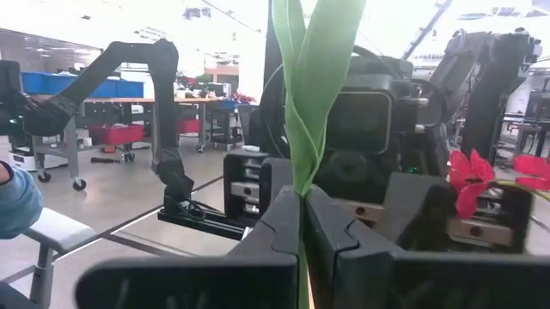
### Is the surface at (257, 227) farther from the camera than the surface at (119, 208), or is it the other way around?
surface at (119, 208)

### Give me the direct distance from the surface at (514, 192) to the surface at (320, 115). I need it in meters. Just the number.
0.13

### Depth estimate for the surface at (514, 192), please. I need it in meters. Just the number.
0.15

